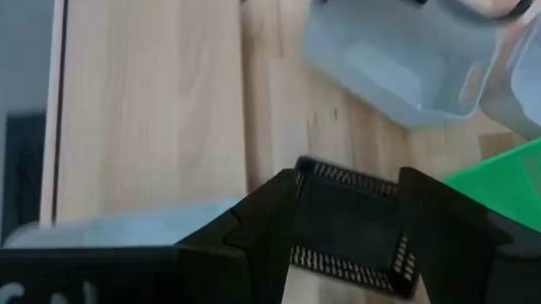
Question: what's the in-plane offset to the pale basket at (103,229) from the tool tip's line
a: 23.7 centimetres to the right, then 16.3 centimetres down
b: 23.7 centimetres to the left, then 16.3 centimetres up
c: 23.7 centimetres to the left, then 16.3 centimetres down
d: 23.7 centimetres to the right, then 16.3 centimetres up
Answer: c: 23.7 centimetres to the left, then 16.3 centimetres down

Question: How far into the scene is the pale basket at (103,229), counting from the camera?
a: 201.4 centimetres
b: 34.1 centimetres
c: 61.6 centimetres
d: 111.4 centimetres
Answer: b: 34.1 centimetres

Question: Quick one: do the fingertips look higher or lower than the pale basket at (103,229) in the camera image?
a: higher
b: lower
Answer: a: higher

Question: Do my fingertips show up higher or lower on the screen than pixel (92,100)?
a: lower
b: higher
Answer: a: lower

